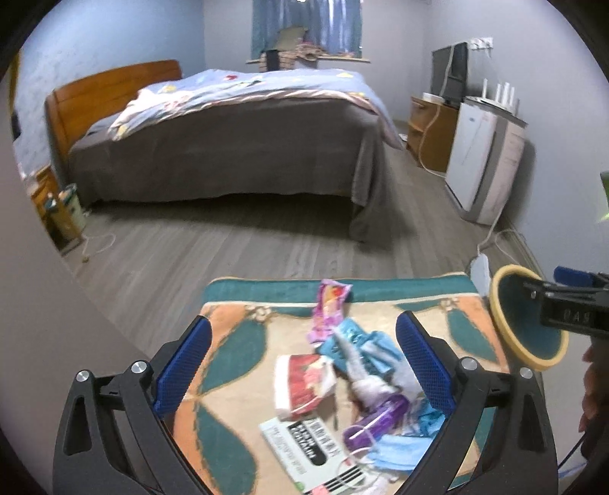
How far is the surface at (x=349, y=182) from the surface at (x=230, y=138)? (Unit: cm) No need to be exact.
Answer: 46 centimeters
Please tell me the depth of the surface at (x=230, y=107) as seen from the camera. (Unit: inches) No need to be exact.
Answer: 27 inches
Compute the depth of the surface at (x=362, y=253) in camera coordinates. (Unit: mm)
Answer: 800 millimeters
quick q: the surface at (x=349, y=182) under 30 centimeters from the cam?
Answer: no
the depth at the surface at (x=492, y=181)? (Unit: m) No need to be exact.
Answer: 0.80 meters
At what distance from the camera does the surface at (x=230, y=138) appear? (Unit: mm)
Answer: 752 millimeters
